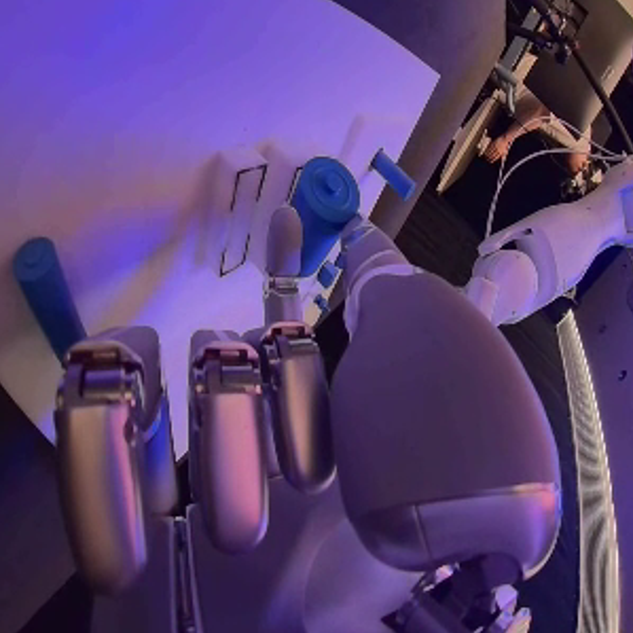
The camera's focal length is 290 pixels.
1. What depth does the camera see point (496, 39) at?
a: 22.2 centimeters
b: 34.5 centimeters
b
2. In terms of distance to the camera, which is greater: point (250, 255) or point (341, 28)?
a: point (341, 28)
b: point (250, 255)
b
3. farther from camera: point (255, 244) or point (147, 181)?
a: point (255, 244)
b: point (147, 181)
a
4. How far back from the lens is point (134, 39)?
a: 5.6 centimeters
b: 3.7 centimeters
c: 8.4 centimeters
a
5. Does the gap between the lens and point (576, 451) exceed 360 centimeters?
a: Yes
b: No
b
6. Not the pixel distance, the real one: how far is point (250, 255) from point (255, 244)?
0.7 centimeters
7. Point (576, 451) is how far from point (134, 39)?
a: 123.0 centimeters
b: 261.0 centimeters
b
